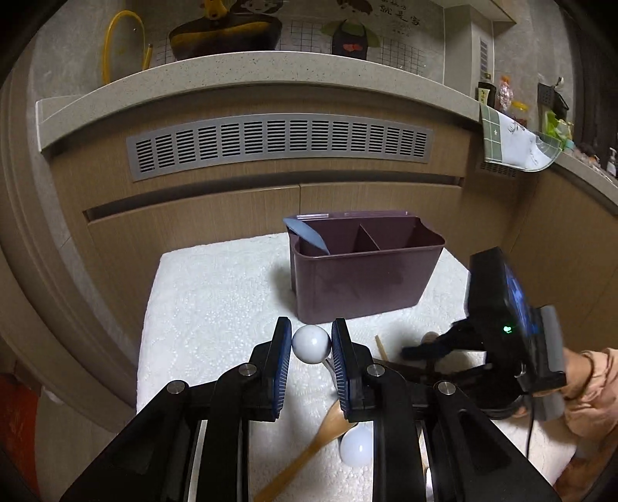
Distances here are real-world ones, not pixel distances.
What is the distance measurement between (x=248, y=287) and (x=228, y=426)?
28.1 cm

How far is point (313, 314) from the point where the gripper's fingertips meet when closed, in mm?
147

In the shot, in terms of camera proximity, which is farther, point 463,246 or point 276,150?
point 463,246

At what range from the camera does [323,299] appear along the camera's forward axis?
0.261 meters

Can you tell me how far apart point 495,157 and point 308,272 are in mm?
564

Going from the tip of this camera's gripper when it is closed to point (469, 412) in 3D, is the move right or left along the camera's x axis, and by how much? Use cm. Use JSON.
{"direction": "right", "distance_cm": 5.7}

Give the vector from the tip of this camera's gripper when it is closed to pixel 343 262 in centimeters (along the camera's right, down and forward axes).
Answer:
(3.3, -3.2, 10.3)

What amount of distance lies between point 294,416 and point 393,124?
48.6 cm

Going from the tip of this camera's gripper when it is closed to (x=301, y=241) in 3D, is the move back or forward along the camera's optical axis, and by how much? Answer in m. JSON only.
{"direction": "forward", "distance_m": 0.117}

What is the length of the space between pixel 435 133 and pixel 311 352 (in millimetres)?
517

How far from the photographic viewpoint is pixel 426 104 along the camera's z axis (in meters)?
0.369

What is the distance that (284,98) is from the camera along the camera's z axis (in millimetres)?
315

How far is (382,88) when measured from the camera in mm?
314

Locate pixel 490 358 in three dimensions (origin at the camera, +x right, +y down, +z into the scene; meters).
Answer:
(0.124, 0.067, 0.118)

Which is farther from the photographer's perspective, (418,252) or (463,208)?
(463,208)

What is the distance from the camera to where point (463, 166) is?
480 millimetres

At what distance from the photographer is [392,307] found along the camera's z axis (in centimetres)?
30.0

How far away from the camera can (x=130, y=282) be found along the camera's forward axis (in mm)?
415

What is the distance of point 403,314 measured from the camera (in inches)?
11.84

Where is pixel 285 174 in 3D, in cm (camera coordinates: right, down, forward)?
(-4.3, -15.2, 40.3)

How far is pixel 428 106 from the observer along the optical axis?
0.372m

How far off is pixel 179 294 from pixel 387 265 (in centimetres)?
28.8

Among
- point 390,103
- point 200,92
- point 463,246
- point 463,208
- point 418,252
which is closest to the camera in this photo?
point 418,252

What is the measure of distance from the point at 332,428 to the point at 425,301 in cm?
23.1

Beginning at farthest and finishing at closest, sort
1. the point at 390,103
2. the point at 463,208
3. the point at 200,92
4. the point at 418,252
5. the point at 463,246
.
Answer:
the point at 463,246 > the point at 463,208 > the point at 390,103 > the point at 200,92 > the point at 418,252

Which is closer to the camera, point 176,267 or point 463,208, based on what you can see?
point 176,267

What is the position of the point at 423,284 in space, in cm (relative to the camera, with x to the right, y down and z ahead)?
(15.1, 3.1, 28.8)
